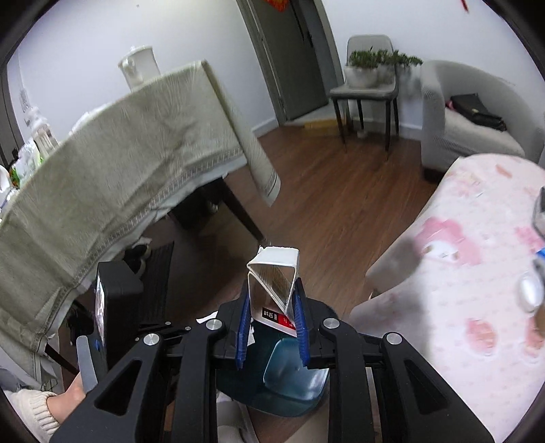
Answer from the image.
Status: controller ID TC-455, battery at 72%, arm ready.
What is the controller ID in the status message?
The controller ID is TC-455.
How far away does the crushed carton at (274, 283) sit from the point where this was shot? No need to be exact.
around 10 cm
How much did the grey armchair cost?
Can't tell from the photo
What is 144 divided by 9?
16
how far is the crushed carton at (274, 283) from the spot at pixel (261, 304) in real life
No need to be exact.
around 2 cm
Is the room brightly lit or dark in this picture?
Fairly brightly lit
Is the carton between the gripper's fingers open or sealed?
Open
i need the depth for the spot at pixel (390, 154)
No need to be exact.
around 113 cm
